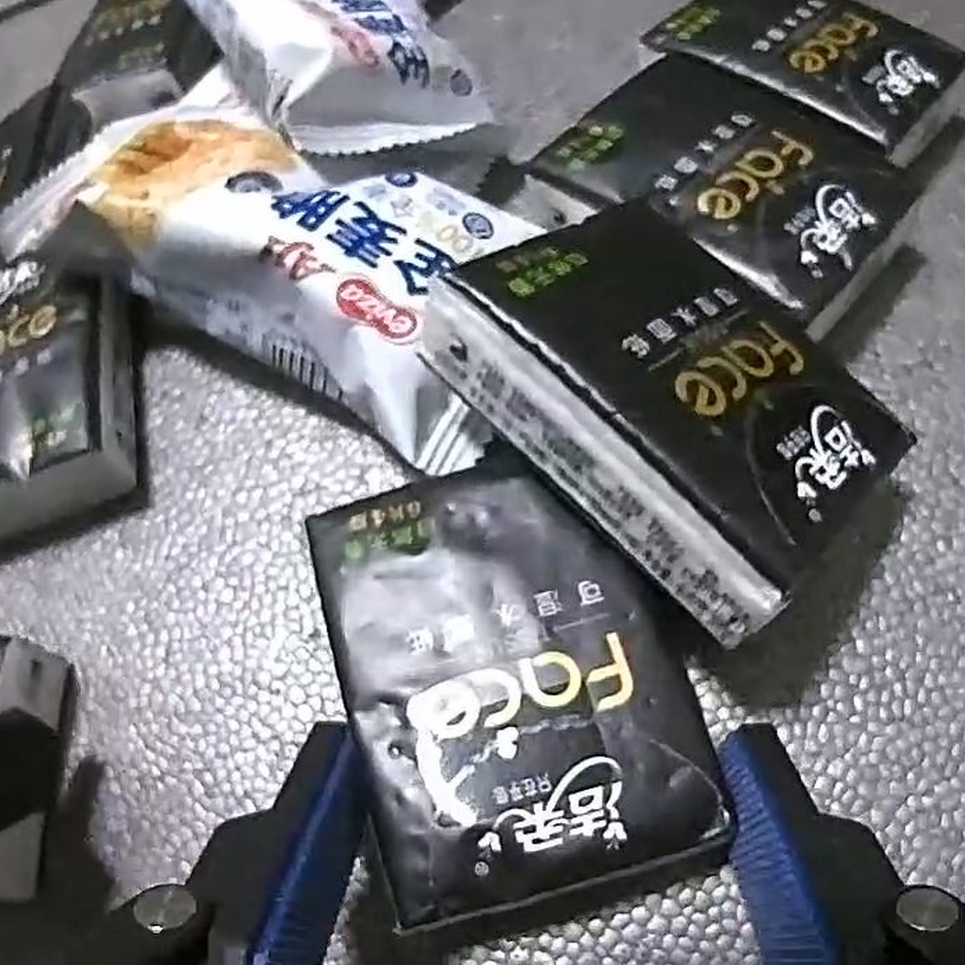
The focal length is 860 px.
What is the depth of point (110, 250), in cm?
14.1
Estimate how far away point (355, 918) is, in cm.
12.2
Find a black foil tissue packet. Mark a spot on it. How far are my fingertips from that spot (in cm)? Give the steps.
Where the fingertips would meet: at (544, 751), depth ≈ 12.9 cm
Black foil tissue packet: at (519, 701), depth ≈ 11.7 cm
Ahead = object depth - fingertip depth = 11.7 - 12.9 = -1.2 cm
Right of the fingertips ≈ -0.4 cm
Down from the fingertips ≈ -1.1 cm
Distance = √(ahead² + right² + down²) = √((-1.2)² + (-0.4)² + (-1.1)²) = 1.7 cm
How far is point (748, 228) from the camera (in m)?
0.139
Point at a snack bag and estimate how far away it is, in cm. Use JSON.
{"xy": [326, 42], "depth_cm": 14.1}
